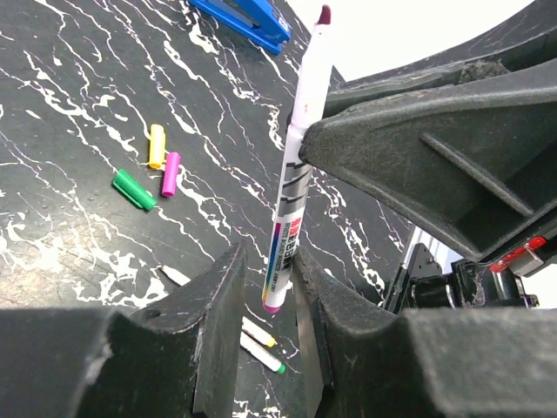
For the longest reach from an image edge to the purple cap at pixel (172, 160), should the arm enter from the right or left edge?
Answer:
right
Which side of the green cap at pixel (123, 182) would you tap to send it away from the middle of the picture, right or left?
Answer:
right
